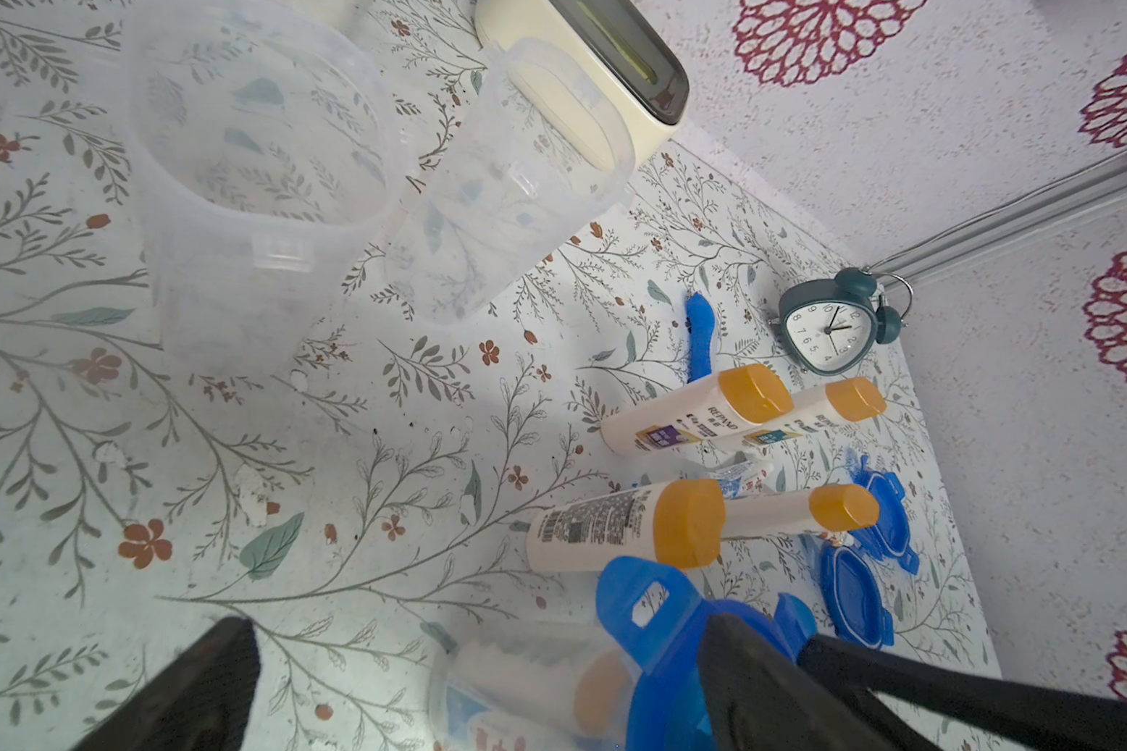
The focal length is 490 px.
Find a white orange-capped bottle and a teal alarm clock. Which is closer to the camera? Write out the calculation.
White orange-capped bottle: at (735, 400), depth: about 28.3 cm
Teal alarm clock: at (831, 322), depth: about 50.4 cm
Compare the depths: 28.3 < 50.4
Closer: white orange-capped bottle
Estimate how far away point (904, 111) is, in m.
0.56
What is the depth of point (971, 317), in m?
0.70
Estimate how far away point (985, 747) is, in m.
0.48
